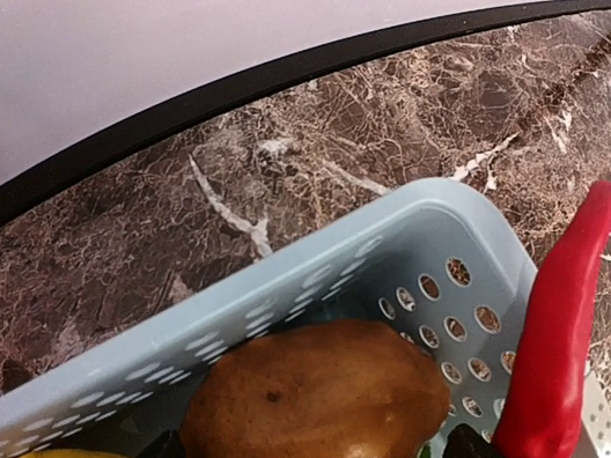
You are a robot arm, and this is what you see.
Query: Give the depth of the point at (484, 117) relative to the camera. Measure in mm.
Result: 213 mm.
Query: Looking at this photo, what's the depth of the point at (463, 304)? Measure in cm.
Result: 10 cm.
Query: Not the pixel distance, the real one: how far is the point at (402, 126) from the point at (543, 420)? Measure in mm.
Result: 164 mm.
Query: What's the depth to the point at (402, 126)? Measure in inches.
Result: 8 in.
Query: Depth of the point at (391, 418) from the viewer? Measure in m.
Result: 0.10 m.
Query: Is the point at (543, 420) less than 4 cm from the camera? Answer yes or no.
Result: No.
